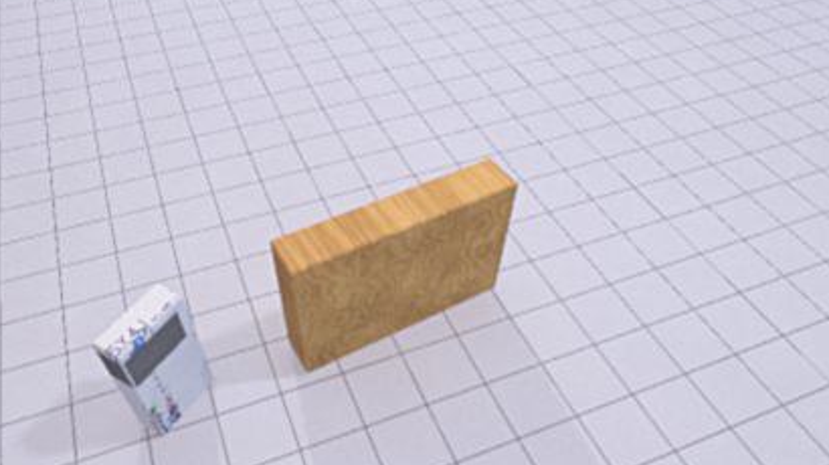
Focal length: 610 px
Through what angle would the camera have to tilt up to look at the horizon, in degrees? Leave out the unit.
44

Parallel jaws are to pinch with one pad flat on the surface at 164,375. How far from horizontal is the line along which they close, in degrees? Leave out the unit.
0

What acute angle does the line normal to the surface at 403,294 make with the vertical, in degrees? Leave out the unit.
90

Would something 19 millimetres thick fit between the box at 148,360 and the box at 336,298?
yes

